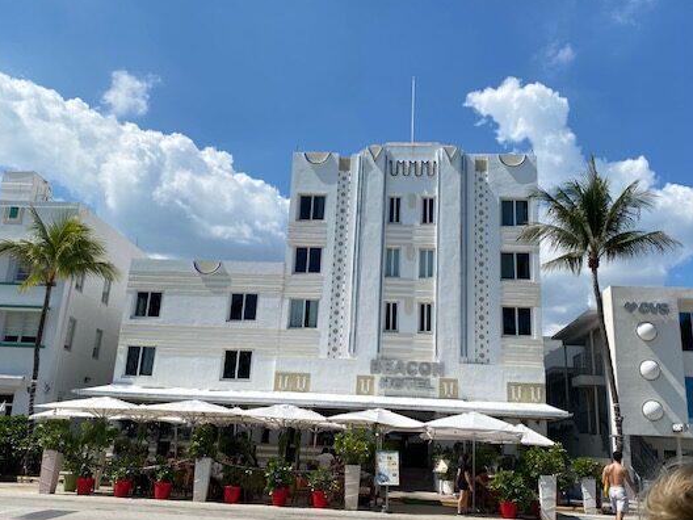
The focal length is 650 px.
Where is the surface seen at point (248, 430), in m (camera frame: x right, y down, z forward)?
(-3.69, 6.42, 24.63)

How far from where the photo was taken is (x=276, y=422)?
19.5m

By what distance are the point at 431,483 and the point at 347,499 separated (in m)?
9.60

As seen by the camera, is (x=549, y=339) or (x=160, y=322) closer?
(x=160, y=322)

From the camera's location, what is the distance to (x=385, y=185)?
1105 inches

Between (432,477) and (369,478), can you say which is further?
(432,477)

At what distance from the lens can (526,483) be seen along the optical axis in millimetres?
17286

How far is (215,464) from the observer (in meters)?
18.1

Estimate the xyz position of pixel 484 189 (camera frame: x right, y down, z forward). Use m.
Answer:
(5.85, -2.96, 27.58)

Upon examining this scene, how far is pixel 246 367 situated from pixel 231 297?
303 centimetres

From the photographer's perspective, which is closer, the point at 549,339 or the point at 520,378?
the point at 520,378

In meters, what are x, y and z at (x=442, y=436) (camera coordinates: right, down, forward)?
(2.70, 4.94, 18.22)

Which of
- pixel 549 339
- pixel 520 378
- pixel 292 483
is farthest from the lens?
pixel 549 339

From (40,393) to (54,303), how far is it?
3.70 meters

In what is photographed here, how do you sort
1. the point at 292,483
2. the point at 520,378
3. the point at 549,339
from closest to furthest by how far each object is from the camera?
1. the point at 292,483
2. the point at 520,378
3. the point at 549,339

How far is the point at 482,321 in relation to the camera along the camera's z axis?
26.0 meters

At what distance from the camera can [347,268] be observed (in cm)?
2726

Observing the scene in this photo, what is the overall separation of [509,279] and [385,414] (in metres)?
10.4

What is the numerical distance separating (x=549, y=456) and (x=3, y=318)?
74.6 feet

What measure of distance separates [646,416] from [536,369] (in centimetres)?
412

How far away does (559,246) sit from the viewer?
80.2 feet

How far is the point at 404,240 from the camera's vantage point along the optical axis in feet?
90.1

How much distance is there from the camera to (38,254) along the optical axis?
82.2 feet
